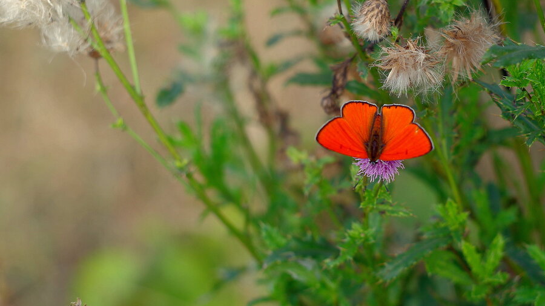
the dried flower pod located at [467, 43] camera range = 9.3 inches
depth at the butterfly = 9.5 inches
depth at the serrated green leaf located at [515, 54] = 8.8 inches
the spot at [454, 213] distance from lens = 10.5 inches
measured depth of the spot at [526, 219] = 13.0 inches
